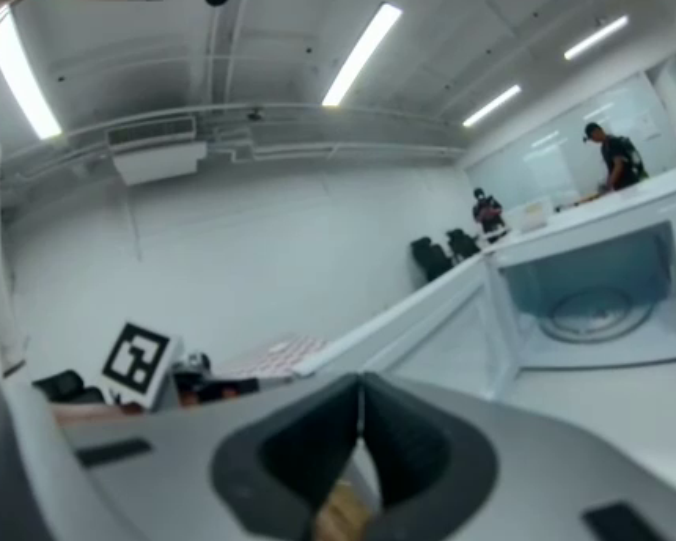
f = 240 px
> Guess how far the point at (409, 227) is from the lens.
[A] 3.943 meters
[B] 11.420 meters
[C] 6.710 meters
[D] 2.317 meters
A
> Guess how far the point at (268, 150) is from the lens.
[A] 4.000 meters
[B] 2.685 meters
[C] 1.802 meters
B
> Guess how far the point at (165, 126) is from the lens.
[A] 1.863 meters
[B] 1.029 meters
A
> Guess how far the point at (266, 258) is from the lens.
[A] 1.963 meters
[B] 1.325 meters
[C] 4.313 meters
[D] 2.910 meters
D
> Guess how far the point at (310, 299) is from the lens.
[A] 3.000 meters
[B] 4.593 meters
A
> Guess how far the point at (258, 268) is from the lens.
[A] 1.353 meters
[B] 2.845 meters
B
